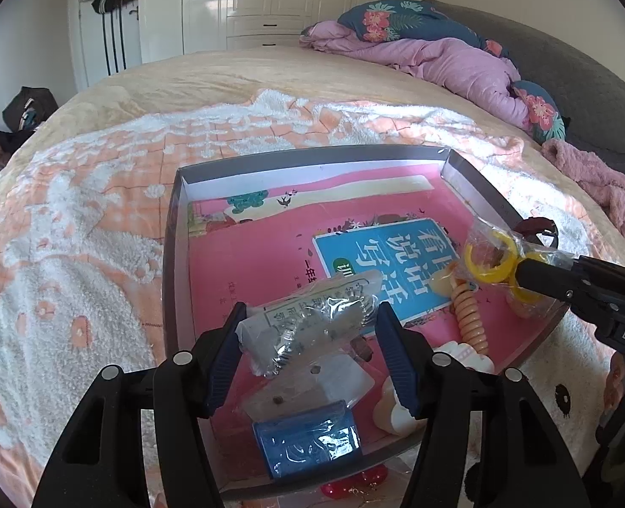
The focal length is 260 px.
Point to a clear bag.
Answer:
(315, 386)

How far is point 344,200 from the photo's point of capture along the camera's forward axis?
0.238 m

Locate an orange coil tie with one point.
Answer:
(470, 318)

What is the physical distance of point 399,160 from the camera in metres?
0.265

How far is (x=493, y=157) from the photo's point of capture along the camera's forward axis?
1.215 feet

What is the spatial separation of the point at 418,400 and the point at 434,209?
8.78 inches

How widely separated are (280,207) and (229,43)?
2486 mm

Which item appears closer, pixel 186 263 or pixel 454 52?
pixel 186 263

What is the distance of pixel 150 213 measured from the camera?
0.683 feet

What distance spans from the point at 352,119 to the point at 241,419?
0.342m

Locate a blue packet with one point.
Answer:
(307,441)

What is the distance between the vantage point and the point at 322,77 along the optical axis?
622 mm

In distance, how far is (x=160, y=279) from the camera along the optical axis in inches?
6.61

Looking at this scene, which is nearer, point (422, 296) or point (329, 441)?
point (329, 441)

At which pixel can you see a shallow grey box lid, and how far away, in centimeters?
(175, 246), 15.6 centimeters

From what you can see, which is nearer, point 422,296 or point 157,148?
point 422,296

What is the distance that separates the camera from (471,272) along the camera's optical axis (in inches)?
5.85

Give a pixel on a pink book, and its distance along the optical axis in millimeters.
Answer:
(268,246), 194 millimeters

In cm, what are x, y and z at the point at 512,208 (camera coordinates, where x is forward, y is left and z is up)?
(21.2, -21.0, 4.5)

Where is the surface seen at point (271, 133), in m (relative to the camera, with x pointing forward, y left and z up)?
(0.324, 0.056, 0.163)

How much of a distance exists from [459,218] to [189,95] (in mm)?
561

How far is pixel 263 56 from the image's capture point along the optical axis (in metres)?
0.857
